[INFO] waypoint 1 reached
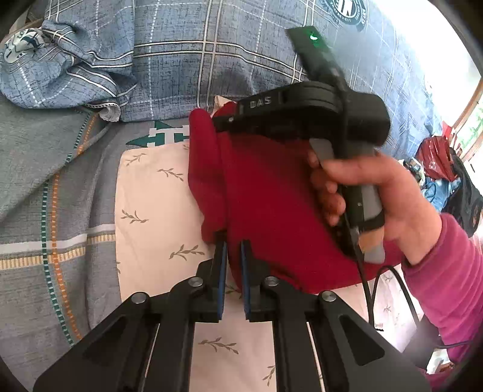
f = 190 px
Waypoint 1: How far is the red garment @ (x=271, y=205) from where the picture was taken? 0.138 m.
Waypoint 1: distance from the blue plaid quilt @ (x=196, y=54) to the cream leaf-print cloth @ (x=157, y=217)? That's roughly 0.211 m.
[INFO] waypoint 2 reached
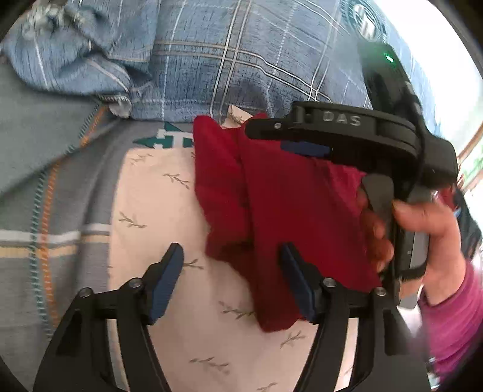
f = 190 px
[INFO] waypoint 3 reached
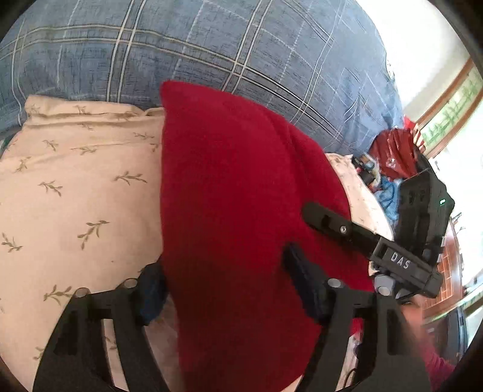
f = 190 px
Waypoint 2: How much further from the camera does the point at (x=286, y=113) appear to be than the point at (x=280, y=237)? 0.142 m.
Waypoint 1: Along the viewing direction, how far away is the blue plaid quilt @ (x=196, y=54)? It's 0.190 m away.
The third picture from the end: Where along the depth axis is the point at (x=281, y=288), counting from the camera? Approximately 0.071 m.
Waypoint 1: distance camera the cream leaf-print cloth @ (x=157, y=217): The depth is 0.145 m.
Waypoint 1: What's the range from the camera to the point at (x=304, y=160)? Maybe 0.166 m.
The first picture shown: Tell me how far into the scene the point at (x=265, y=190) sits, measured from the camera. 0.142 m.
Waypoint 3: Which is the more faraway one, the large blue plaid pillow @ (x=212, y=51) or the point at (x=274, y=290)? the large blue plaid pillow @ (x=212, y=51)
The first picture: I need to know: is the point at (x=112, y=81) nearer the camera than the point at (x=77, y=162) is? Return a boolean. False
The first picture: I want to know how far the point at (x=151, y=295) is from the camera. That's 0.111 m.
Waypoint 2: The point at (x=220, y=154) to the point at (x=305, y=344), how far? 0.179 m
